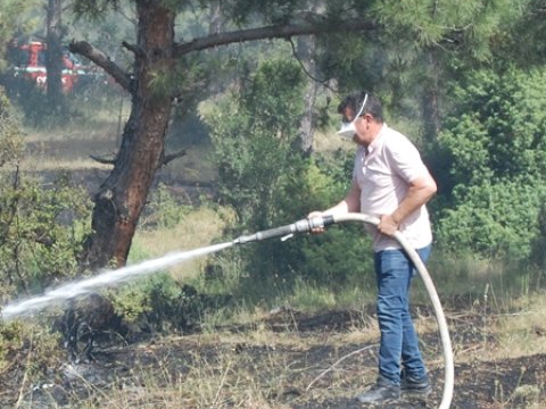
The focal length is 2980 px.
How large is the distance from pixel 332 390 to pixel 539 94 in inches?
694

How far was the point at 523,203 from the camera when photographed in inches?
1432

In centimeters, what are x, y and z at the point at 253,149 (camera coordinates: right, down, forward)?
(-27, -74, 3977)

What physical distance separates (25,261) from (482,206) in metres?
15.0

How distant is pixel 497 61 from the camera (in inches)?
1005

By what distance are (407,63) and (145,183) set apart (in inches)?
99.1

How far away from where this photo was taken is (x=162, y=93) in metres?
24.5

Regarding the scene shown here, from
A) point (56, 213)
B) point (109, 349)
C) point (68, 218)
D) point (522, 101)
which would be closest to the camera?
point (56, 213)

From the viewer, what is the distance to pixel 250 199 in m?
39.8

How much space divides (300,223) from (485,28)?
721 centimetres

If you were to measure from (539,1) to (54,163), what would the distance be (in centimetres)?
4259

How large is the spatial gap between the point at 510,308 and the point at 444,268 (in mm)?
6961

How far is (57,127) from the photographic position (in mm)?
77475

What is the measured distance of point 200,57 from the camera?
26.4 metres

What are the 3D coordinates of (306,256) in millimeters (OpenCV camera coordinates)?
(404, 623, 35933)

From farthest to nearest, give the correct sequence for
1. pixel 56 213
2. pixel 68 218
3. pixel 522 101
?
pixel 68 218 > pixel 522 101 > pixel 56 213

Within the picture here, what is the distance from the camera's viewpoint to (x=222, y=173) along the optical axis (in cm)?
4055

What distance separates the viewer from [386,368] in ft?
56.3

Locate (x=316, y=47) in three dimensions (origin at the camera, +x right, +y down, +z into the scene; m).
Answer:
(0.38, -1.38, 26.18)

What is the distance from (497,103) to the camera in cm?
3663

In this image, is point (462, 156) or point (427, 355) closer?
point (427, 355)

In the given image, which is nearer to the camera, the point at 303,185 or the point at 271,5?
the point at 271,5
